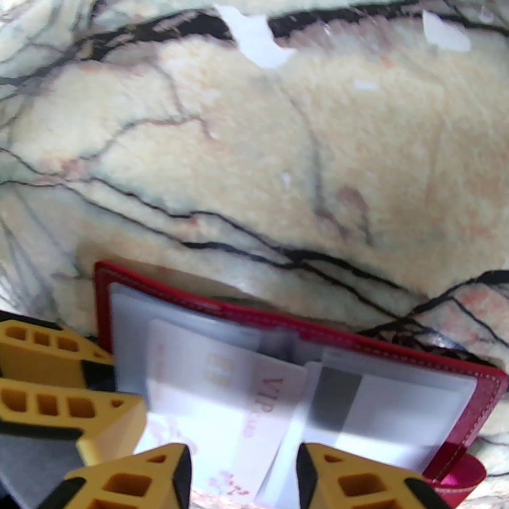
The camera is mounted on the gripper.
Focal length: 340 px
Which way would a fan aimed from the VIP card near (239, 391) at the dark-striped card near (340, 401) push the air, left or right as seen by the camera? Right.
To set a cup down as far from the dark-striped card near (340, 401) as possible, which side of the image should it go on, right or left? Left.
